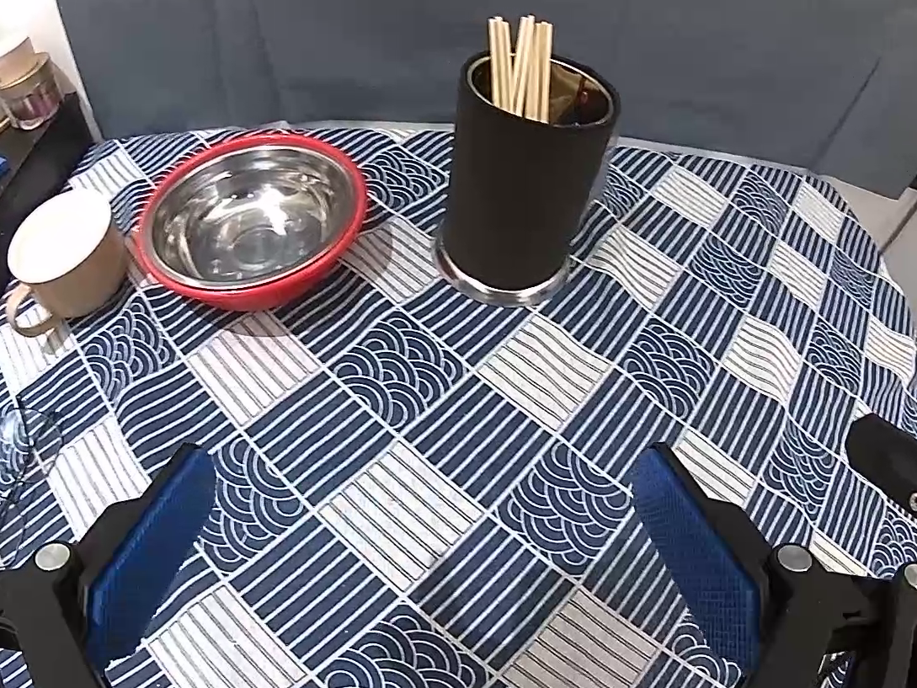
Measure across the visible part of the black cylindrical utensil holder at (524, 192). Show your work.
True span ≈ 9.7 cm
Edge pixels: (451, 168), (591, 189)
Span in pixels = √((591 − 451)² + (189 − 168)²) = 142 px
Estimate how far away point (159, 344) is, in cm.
35.8
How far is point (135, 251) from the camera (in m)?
0.409
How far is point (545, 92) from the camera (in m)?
0.342
